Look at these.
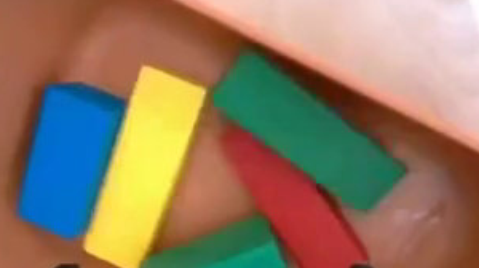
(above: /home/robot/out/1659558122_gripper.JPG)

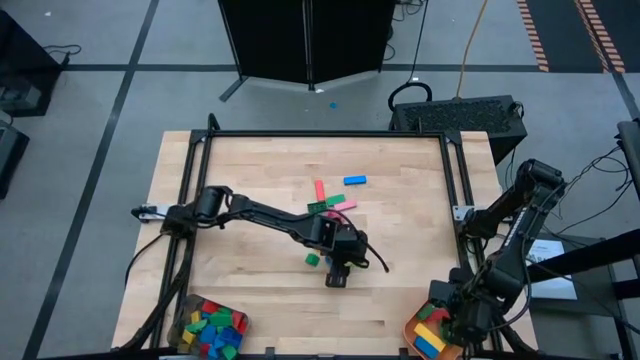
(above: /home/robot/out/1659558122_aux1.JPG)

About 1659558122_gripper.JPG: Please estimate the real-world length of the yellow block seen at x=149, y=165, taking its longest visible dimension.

9.0 cm

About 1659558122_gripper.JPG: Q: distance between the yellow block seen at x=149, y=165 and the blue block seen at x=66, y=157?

3.5 cm

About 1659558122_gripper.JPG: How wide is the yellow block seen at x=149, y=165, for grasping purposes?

3.2 cm

